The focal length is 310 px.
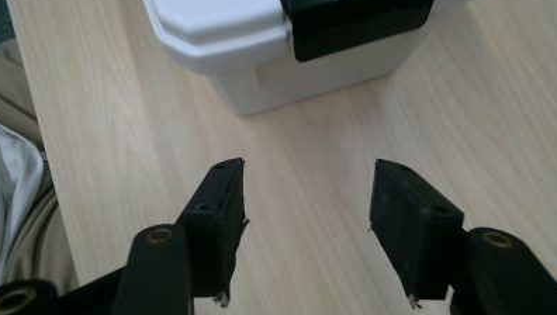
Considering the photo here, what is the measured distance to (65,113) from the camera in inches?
10.72

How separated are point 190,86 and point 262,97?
0.083 metres

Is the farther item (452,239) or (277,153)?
(277,153)

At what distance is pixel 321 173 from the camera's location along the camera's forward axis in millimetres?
261

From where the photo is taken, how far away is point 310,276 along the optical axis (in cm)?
24.9

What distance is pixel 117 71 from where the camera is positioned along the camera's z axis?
0.908 ft

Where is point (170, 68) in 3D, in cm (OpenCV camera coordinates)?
(-9.7, -8.1, 27.6)

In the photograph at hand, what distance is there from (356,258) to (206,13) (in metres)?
0.212

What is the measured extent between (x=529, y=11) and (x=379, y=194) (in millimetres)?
309

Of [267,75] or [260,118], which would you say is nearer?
[267,75]

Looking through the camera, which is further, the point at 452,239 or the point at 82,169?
the point at 82,169

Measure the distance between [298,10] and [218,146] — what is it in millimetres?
161

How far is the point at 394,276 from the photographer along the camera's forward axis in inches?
9.79

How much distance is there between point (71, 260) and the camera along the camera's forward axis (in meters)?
0.330

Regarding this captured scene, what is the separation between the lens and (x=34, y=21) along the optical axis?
284 millimetres

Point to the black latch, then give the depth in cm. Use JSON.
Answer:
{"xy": [357, 14], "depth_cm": 13.1}

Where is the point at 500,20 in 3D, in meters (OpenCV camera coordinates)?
(0.204, -0.127, 0.281)

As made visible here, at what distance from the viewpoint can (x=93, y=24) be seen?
0.283m
